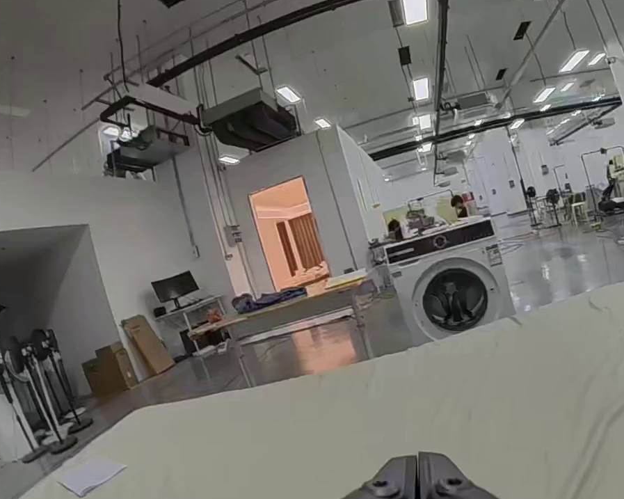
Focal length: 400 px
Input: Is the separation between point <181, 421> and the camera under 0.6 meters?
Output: No.
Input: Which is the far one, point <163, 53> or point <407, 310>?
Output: Point <163, 53>.
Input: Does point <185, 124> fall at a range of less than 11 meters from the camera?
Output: Yes.
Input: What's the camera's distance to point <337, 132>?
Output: Around 7.07 meters.
